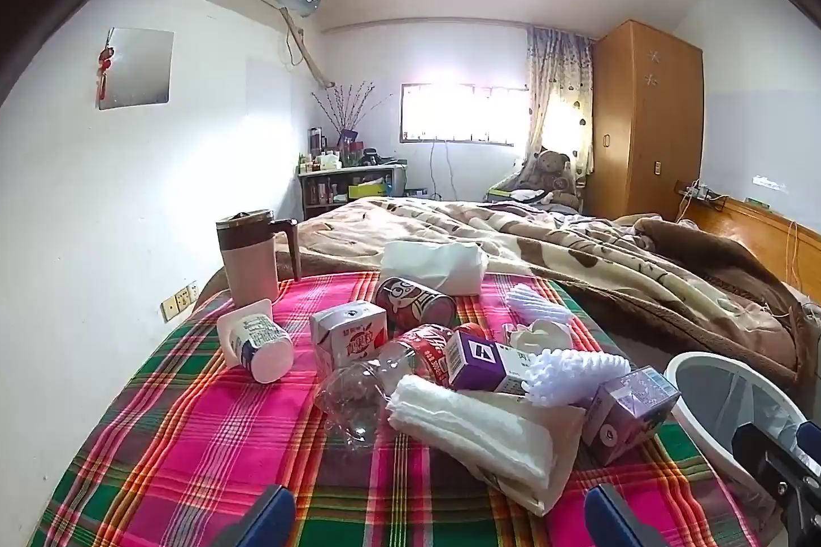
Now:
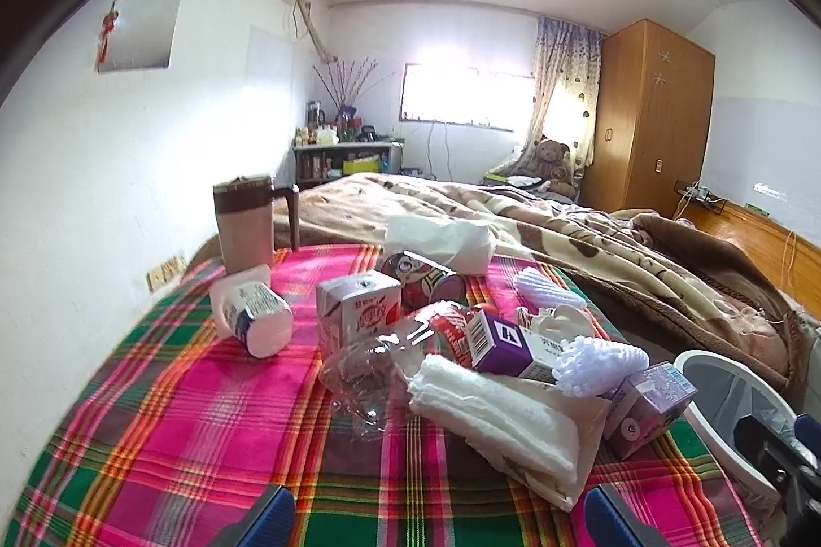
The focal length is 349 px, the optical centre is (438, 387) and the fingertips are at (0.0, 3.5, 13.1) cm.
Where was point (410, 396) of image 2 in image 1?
[389, 414]
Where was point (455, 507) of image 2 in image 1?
[436, 514]
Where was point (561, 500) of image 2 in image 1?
[534, 505]
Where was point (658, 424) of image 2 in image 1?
[637, 428]
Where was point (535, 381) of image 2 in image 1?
[509, 395]
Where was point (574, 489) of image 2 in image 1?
[548, 494]
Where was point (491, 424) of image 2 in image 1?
[461, 436]
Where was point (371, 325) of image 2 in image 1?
[361, 350]
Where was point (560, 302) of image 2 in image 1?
[545, 316]
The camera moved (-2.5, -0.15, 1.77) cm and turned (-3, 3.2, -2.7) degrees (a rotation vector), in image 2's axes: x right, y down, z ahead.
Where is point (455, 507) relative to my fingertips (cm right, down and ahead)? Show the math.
Same point in image 1: (436, 514)
Lens distortion: small
Without the rotation = (436, 514) rotated by (3, -3.2, 2.7) degrees = (411, 493)
Shift in x = 411 − 455 = -44 px
Pixels from centre = 411 − 438 = -27 px
Depth = (focal length × move right − pixels from centre × move ahead) / shift = (349 × (-2.5) − (-27) × 1.77) / (-44) = (-872.5 − (-47.79)) / (-44) = -824.71 / (-44) = 18.7 cm
Right of the camera ≈ 1.0 cm
Down from the camera ≈ 6.7 cm
From the fingertips = (right, down, depth) − fingertips = (1.0, 6.7, 18.7) − (0.0, 3.5, 13.1) = (1.0, 3.2, 5.6) cm
Between the fingers? no
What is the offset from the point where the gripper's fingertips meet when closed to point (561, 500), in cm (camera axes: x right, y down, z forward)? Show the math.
Same point in image 1: (534, 505)
Lens distortion: too large to triangulate
Depth by eye ≈ 17.0 cm
Right of the camera ≈ 6.5 cm
Down from the camera ≈ 6.0 cm
From the fingertips = (right, down, depth) − fingertips = (6.5, 6.0, 17.0) − (0.0, 3.5, 13.1) = (6.5, 2.5, 3.9) cm
Between the fingers? no
